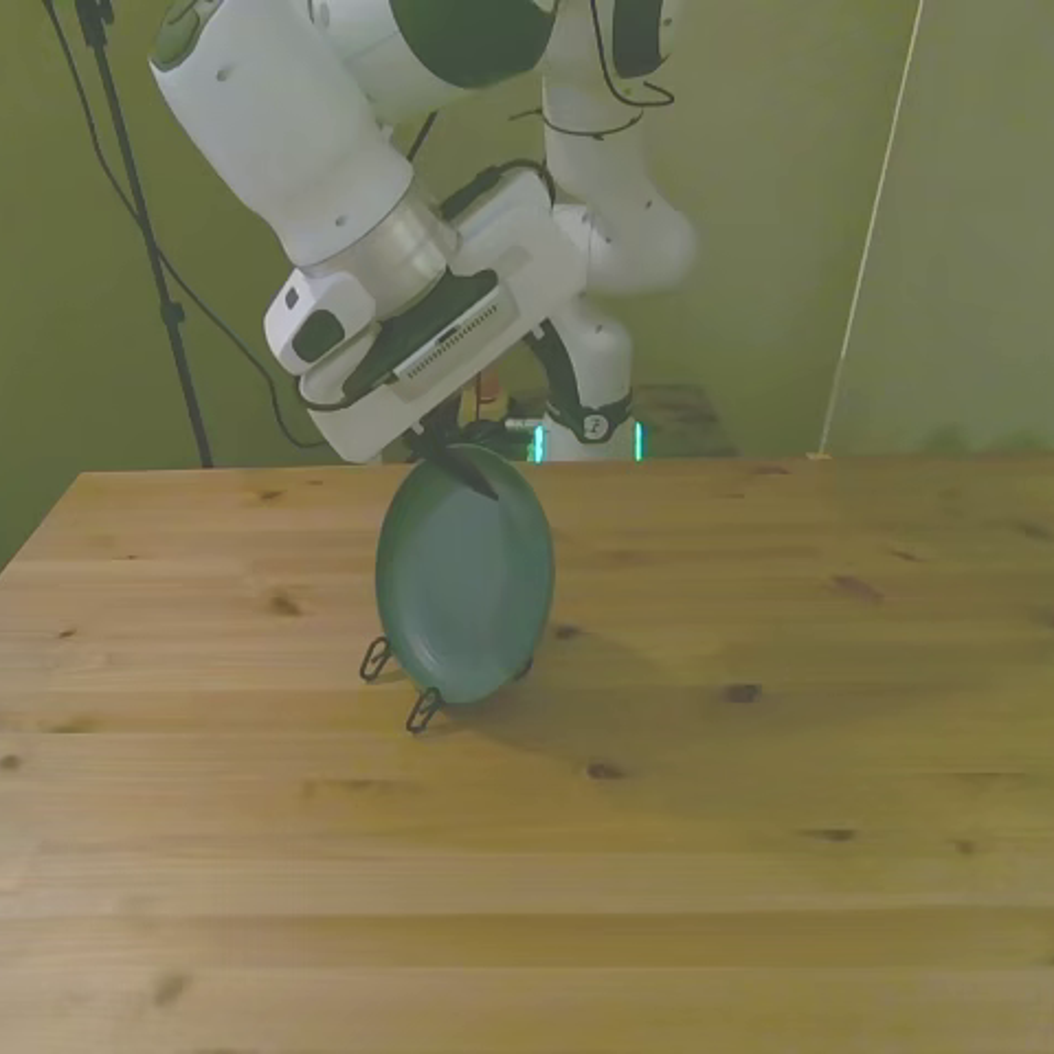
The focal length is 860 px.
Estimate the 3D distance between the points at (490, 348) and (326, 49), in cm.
19.3
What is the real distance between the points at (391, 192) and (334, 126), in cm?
4.5
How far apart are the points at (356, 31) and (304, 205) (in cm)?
9.4
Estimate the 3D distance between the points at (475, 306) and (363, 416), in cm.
9.8
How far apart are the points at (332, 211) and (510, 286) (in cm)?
12.6
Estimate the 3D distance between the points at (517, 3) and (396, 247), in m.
0.13
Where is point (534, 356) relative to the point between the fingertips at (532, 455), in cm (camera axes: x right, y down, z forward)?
-0.3, -6.1, -5.8
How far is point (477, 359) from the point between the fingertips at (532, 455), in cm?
10.4
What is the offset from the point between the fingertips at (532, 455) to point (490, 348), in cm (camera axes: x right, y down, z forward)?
-3.3, -6.2, -7.9
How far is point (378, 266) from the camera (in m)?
0.47
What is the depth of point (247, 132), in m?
0.41
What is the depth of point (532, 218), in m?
0.51
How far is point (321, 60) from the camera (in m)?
0.42
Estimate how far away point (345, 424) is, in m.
0.54
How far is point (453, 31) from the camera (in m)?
0.42
